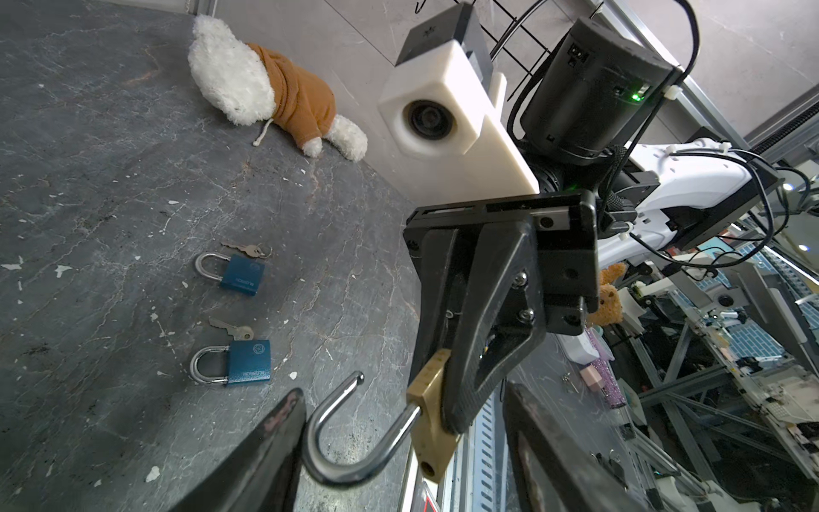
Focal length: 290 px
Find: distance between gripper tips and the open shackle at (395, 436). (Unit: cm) Measured from the fingertips, the open shackle at (395, 436) is 1.0 cm away.
